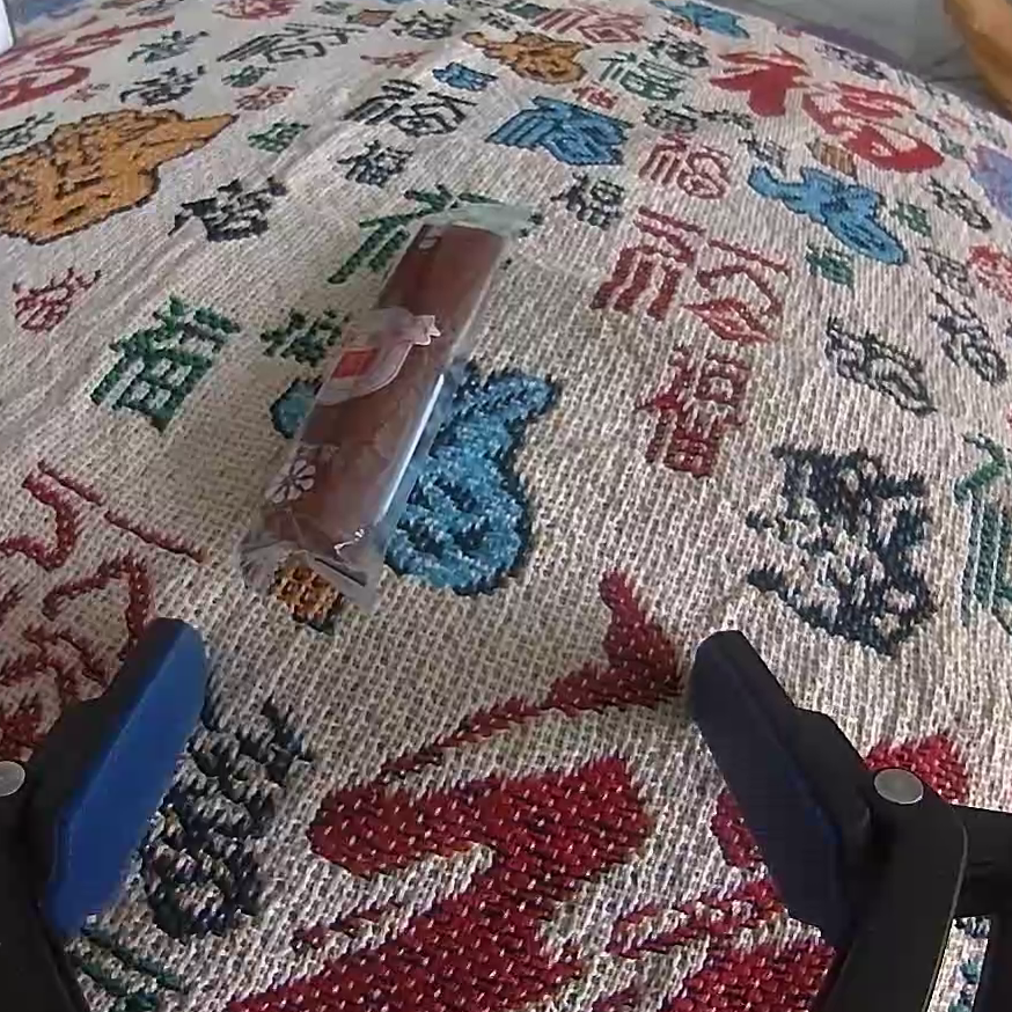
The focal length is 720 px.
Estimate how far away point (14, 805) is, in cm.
6.2
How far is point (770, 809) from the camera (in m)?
0.077
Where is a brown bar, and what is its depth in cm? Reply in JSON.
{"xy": [385, 396], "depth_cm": 13.2}
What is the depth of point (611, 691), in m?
0.114
